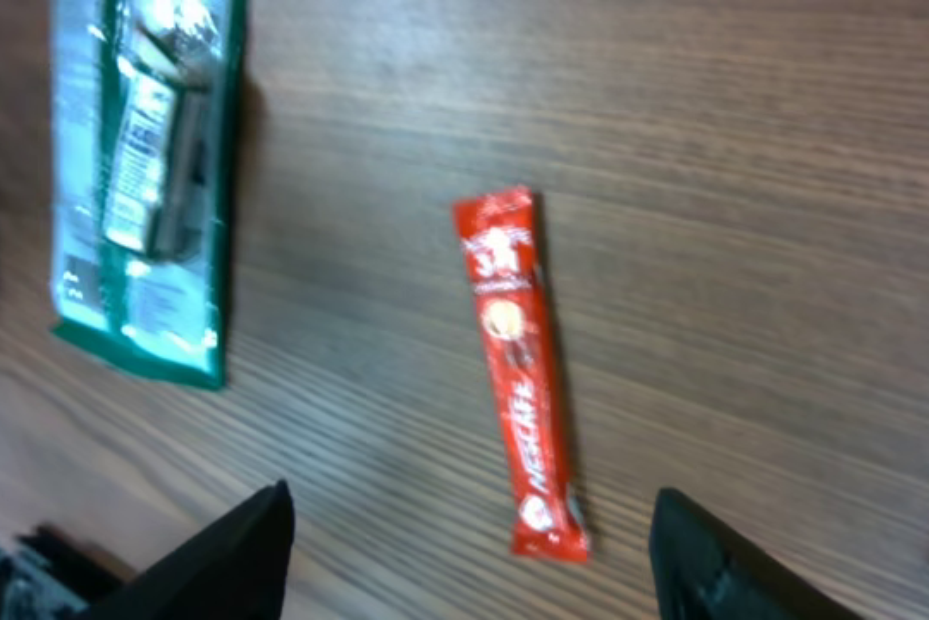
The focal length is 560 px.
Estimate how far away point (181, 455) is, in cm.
35.2
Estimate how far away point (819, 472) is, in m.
0.193
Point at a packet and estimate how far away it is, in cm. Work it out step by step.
Pixel: (498, 233)
Edge pixels: (492, 195), (551, 559)
Size in pixels = sqrt((551 - 492)^2 + (559 - 195)^2) = 369 px
Physical size: about 15.2 cm
Depth = focal length * physical size / size in pixels = 560 * 15.2 / 369 = 23.1 cm
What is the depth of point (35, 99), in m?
0.352
